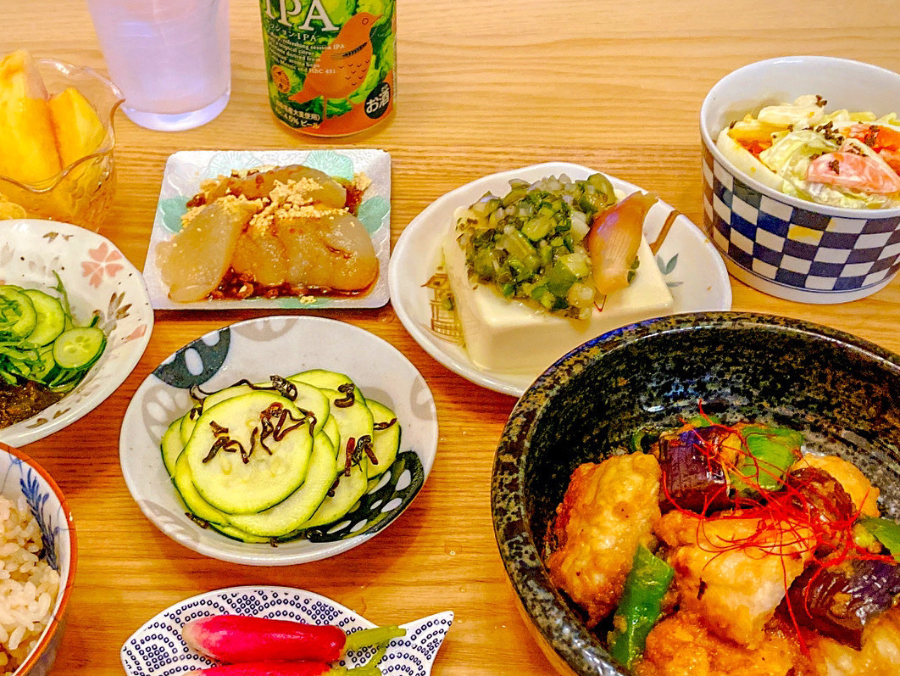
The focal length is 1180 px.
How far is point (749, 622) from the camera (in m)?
0.312
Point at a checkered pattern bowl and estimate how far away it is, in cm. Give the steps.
Position in the image: (802, 226)
Endpoints: (747, 282), (896, 73)
Size in the image = sqrt((896 - 747)^2 + (282 - 73)^2) = 257 px
Actual size: about 9.6 cm
Distance from the camera = focal length * actual size / size in the image = 1180 * 9.6 / 257 = 44.1 cm
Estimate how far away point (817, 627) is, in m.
0.317
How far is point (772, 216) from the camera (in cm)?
42.7
